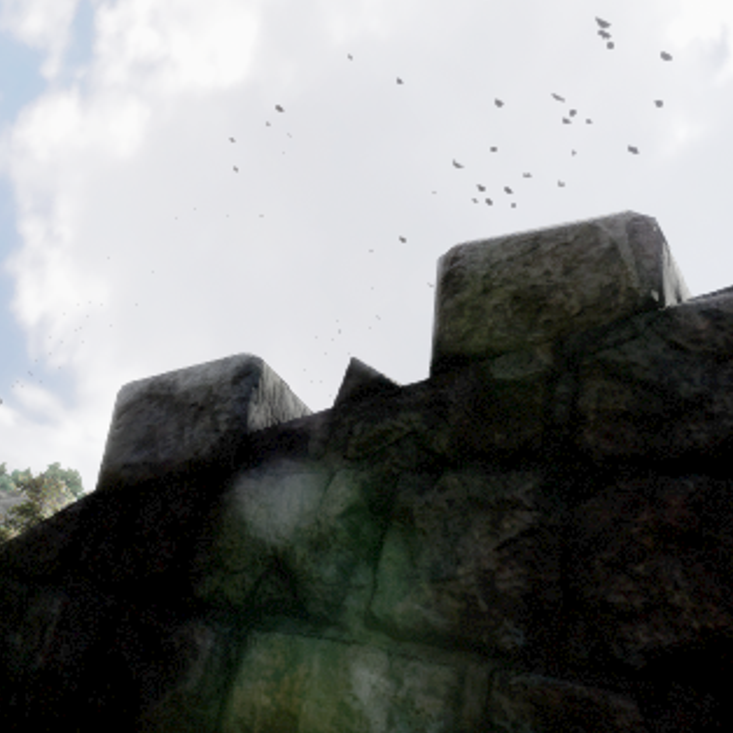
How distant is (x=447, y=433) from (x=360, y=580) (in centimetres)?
46

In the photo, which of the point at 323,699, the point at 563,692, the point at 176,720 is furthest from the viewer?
the point at 176,720

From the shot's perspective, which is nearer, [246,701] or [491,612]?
[491,612]

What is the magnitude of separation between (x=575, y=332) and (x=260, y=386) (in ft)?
3.46

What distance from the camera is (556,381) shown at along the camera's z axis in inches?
79.2

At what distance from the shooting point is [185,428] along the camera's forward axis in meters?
2.56

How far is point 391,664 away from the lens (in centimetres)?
176

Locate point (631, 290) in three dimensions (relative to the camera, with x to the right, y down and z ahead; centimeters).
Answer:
(68, -20, 205)

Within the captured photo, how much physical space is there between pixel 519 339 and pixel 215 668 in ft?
4.00

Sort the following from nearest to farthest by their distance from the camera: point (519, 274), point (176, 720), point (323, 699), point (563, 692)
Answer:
1. point (563, 692)
2. point (323, 699)
3. point (176, 720)
4. point (519, 274)

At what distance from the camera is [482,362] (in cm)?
216

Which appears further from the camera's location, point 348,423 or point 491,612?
point 348,423

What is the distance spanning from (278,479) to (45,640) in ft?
3.09

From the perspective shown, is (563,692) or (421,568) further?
(421,568)

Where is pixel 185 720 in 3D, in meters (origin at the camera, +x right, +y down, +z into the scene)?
(-0.48, 0.92, 1.92)

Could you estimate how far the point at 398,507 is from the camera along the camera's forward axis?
201 centimetres

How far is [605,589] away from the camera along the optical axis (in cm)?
165

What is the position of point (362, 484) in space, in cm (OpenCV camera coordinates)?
(-2, 33, 211)

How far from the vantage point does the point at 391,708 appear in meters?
1.70

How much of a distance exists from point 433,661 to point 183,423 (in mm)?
1250

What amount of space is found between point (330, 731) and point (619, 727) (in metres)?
0.63

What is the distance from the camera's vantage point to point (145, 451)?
2.59m

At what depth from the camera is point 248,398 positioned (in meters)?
2.53
